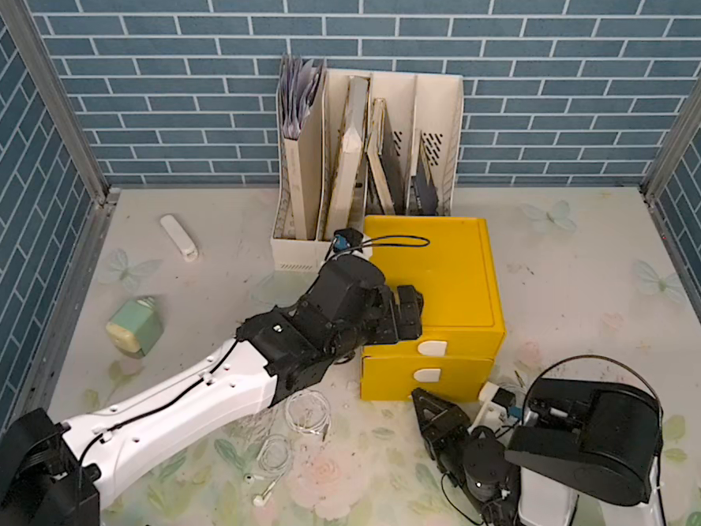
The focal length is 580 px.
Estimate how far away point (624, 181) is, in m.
1.276
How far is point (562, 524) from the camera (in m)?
0.666
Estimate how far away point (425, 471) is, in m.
0.865
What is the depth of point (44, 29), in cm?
98.9
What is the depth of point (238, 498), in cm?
83.7
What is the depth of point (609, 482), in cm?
49.9
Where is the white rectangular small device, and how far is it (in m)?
(188, 250), 1.095 m
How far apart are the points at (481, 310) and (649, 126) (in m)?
0.646
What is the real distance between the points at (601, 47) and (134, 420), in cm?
96.3
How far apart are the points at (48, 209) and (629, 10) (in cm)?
108.4
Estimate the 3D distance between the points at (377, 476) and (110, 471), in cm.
51.2
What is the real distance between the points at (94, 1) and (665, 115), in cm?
106.0
